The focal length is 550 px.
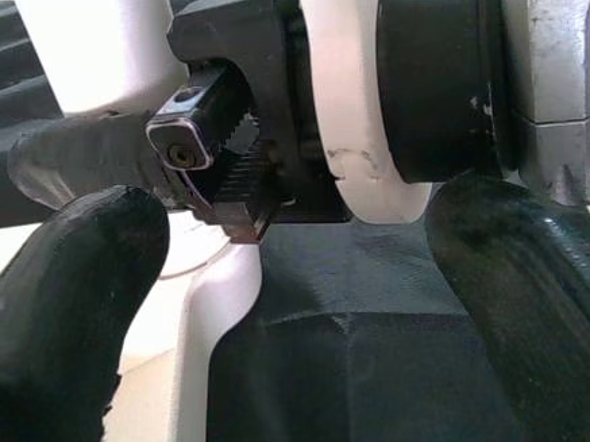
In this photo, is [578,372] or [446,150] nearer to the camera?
[578,372]

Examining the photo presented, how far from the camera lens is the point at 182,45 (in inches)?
4.27

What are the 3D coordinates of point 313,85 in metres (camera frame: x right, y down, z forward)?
(0.003, -0.023, 0.093)

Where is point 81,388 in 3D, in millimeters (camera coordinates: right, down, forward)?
(-26, 20, 66)

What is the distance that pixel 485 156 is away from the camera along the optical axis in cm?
9.4

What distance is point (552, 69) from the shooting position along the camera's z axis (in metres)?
0.080

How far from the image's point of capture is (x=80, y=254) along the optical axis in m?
0.071

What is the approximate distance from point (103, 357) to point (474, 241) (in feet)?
0.178

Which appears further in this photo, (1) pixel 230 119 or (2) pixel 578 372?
(1) pixel 230 119

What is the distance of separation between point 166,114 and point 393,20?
44mm

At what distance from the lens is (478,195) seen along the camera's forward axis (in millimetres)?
85

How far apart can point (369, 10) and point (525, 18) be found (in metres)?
0.024

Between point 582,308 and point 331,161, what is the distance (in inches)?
1.92

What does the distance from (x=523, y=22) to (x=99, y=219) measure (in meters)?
0.069

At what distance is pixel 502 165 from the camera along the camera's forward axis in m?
0.094

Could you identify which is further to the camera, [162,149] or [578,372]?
[162,149]

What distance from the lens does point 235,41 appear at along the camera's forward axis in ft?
0.322

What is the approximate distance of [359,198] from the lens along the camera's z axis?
0.341ft

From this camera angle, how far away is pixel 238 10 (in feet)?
0.311

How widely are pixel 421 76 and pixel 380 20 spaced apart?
12mm

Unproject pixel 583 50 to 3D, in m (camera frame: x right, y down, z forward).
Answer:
(0.040, -0.024, 0.078)
